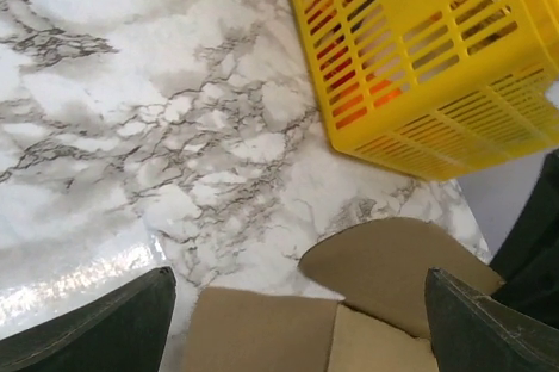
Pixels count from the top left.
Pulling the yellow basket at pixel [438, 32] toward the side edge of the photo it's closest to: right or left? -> right
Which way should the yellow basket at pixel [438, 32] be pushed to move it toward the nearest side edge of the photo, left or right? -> right
